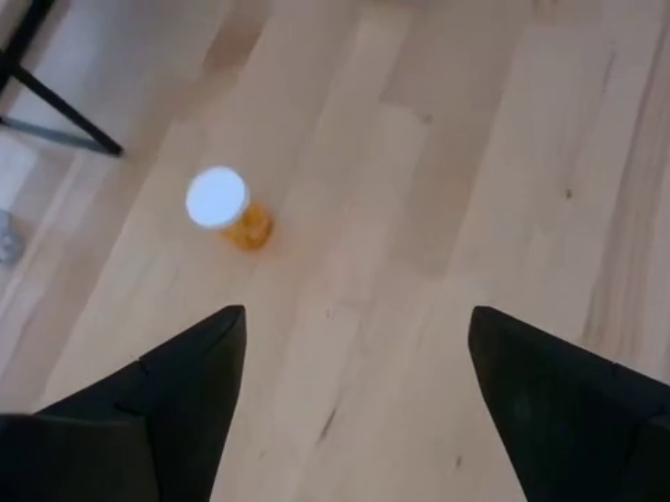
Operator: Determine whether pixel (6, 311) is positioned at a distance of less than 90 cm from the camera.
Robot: Yes
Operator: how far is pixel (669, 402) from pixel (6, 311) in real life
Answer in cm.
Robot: They're about 49.2 cm apart.
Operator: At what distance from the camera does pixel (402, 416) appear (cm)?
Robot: Pixel (402, 416) sits about 30.7 cm away.
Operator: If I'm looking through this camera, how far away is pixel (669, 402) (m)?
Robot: It's 0.063 m away.
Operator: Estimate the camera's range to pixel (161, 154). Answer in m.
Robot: About 0.420 m from the camera.
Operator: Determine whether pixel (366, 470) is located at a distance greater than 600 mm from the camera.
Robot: No
